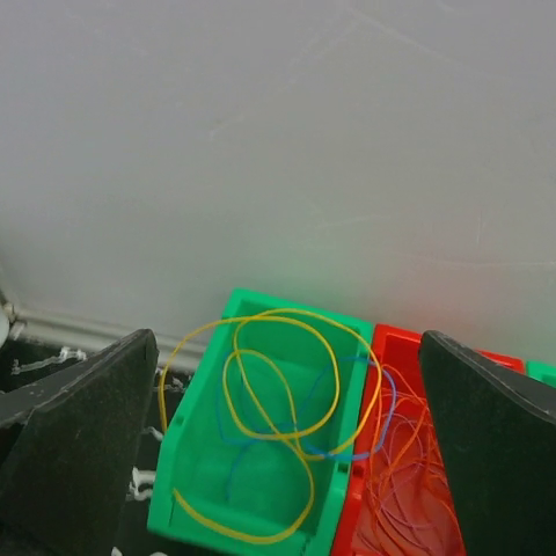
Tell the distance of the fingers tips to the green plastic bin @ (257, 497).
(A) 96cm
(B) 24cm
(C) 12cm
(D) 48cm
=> (B) 24cm
